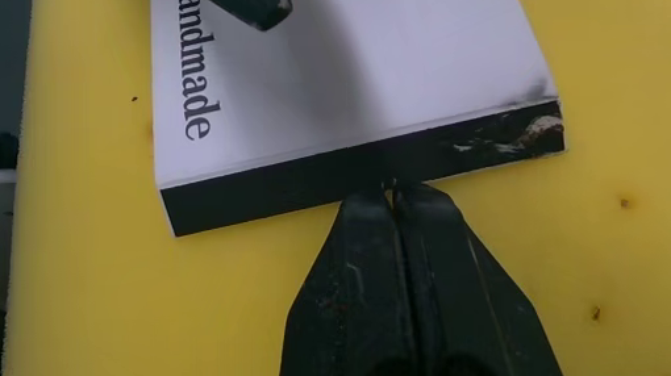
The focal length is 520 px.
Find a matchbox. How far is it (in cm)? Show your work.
Pixel: (347, 94)
Opposite edges: (153, 99), (525, 17)
Apparent size = sqrt((525 - 153)^2 + (99 - 17)^2) = 381 px
Actual size: about 8.4 cm
Distance from the camera = focal length * actual size / apparent size = 520 * 8.4 / 381 = 11.5 cm
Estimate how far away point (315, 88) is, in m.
0.11
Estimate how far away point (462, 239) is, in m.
0.07
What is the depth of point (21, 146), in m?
0.13
